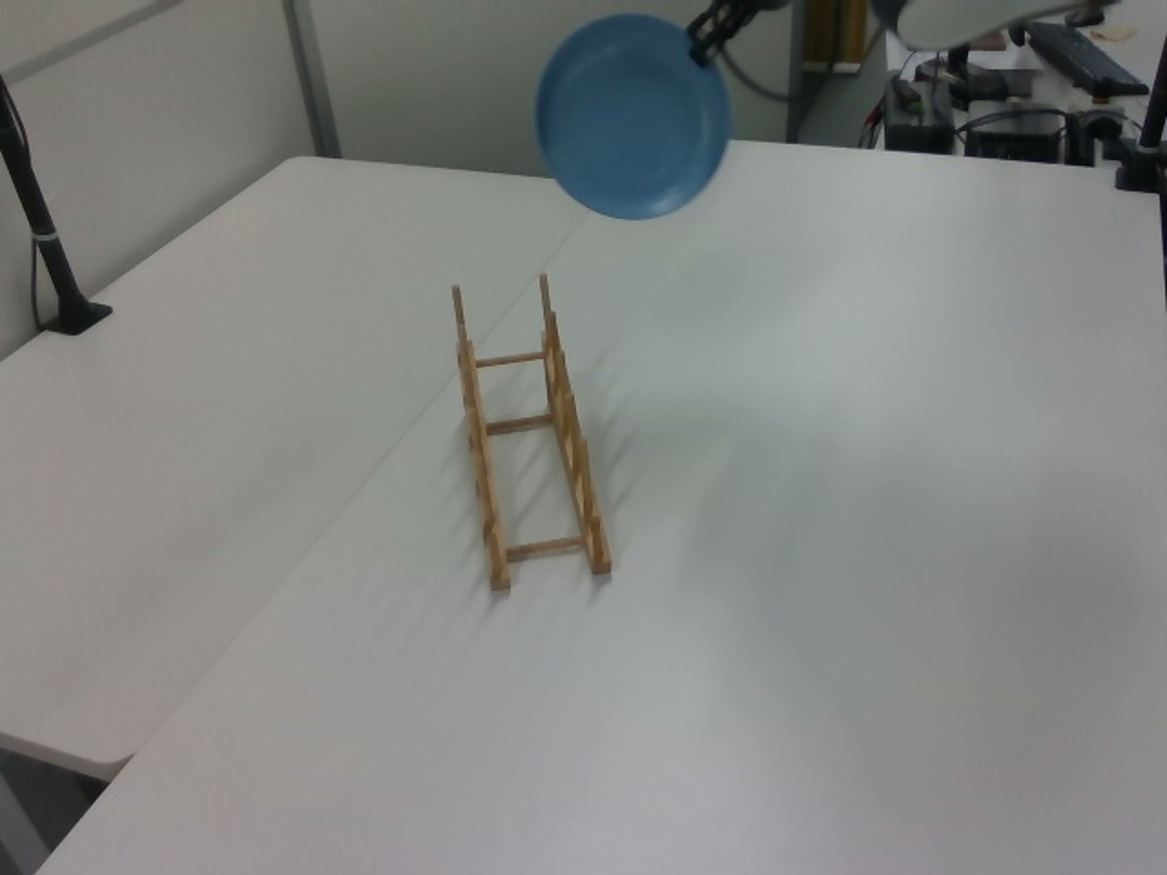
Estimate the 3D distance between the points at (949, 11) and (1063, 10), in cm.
8.8
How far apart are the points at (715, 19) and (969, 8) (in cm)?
25.5
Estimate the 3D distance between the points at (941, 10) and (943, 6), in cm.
0.3
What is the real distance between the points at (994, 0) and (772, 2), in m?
0.22
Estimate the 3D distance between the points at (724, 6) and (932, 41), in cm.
22.0
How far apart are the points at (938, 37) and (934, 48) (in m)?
0.02
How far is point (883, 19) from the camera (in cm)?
85.1
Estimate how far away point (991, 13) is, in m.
0.82
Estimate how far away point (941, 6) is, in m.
0.81
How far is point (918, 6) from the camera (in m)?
0.81
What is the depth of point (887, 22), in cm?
84.8
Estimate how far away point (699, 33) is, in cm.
100.1
